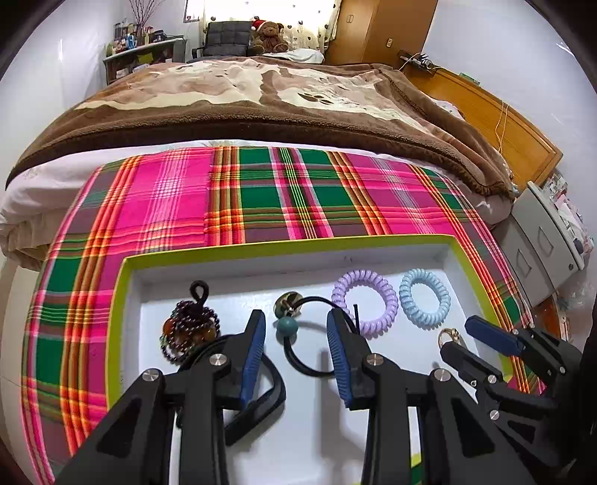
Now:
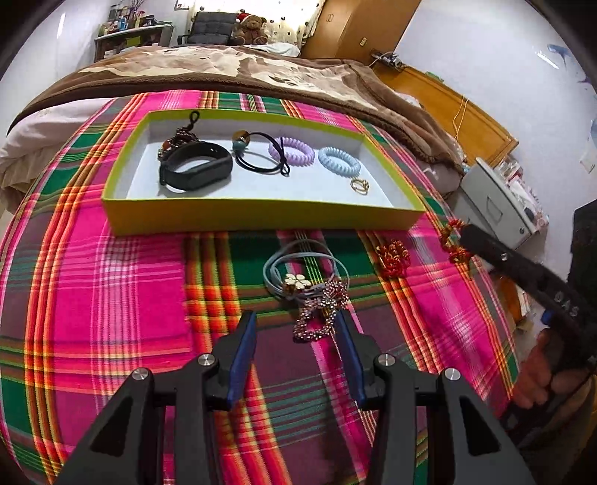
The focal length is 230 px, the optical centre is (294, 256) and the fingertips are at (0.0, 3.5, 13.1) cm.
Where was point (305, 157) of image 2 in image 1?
[387, 318]
